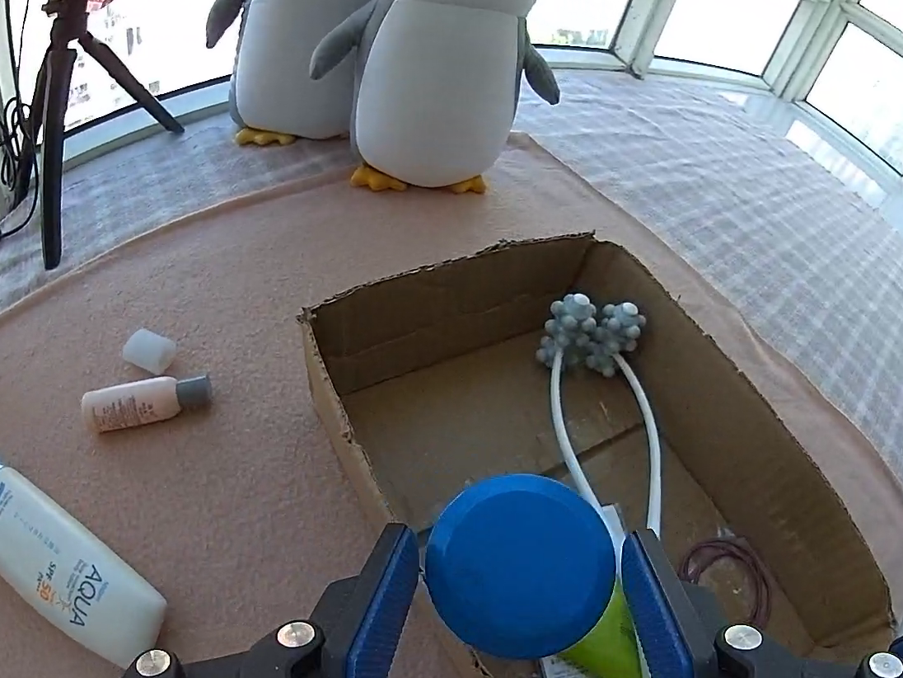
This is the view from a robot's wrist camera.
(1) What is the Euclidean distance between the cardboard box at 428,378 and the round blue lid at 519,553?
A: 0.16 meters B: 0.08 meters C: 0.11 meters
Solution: A
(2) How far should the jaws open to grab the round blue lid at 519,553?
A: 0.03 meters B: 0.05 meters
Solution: B
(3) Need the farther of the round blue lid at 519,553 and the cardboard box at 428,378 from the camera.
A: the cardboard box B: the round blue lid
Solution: A
